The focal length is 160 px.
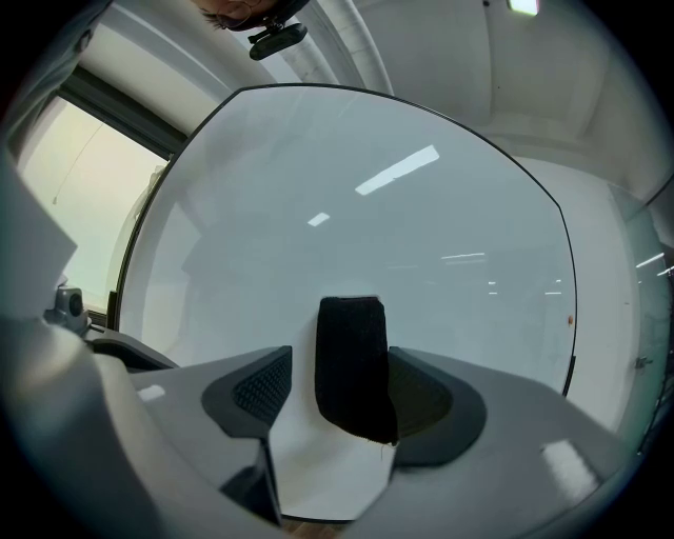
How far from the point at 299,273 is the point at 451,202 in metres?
0.25

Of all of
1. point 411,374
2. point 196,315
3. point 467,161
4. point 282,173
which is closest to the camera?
point 411,374

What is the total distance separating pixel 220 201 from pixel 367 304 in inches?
9.10

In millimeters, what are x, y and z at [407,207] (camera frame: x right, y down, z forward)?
(95, -82, 202)

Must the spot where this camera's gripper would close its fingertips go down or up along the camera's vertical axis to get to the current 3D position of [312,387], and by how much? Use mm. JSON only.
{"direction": "down", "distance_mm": 79}

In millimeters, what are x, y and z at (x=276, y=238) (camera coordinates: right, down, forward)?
(-73, -34, 178)

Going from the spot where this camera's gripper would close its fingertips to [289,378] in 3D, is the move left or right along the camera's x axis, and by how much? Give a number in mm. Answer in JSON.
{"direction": "left", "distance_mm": 21}

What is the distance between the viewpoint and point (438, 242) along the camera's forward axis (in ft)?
0.64

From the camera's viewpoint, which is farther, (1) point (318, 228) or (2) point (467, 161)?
(2) point (467, 161)

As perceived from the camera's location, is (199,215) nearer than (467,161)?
Yes

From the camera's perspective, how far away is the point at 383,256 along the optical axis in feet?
0.60

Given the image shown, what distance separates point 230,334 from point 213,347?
32 millimetres

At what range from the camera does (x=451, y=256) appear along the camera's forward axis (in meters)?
0.19

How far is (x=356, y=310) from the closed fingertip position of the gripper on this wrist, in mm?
31

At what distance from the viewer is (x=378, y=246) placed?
186mm

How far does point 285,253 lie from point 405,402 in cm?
17.0

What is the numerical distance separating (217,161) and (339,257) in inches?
10.31

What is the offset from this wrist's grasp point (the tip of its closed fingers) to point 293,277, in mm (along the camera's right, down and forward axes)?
(-42, -42, 64)

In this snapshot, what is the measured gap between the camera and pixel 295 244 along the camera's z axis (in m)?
0.18

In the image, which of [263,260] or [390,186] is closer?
[263,260]

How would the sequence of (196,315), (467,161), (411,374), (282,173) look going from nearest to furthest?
1. (411,374)
2. (196,315)
3. (282,173)
4. (467,161)

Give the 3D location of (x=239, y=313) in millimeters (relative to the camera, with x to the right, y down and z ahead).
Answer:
(-111, 52, 158)

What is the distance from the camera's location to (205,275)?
16.3cm

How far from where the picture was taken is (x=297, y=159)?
205 millimetres

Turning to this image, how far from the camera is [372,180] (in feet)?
0.68

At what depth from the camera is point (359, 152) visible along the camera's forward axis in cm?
21.8

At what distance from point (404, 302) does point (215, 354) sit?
0.761ft
